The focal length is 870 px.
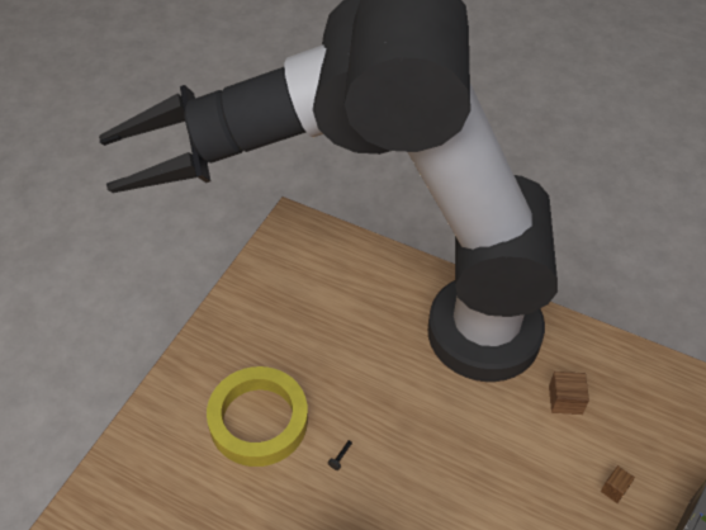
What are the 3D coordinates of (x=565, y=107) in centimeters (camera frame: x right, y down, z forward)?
(62.7, -46.5, 260.1)

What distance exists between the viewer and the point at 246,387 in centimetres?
95.7

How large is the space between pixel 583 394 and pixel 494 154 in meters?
0.31

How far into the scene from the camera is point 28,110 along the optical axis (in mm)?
2568

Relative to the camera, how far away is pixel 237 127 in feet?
2.55

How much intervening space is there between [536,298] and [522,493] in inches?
7.95

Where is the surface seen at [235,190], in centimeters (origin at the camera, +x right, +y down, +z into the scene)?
(-32.3, -20.3, 237.7)

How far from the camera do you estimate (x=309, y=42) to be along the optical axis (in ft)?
9.12

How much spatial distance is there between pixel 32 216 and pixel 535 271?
1808 mm

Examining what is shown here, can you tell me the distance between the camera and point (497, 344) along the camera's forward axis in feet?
3.16

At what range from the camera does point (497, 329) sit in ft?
3.09

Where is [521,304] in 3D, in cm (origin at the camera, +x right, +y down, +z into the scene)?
(16.7, 3.9, 87.7)

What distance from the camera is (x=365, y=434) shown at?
0.94 meters

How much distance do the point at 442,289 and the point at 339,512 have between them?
283 mm

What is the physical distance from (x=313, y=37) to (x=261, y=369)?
2.03 meters

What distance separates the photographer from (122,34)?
110.14 inches

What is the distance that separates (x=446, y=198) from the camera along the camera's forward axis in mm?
791
